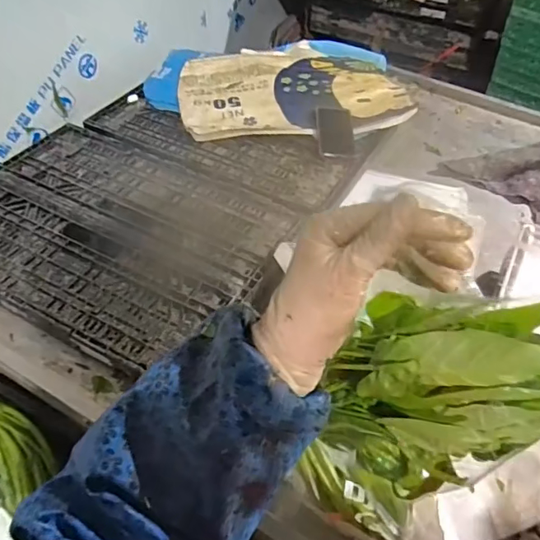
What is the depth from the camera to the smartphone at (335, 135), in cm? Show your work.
Edges: (334, 108), (334, 157)
Physical span across the line of sight ≈ 10.8 cm
Span in pixels = 157 - 108 = 49 px
Focal length ≈ 490 px
Depth = focal length · physical span / span in pixels = 490 · 10.8 / 49 = 108.0 cm
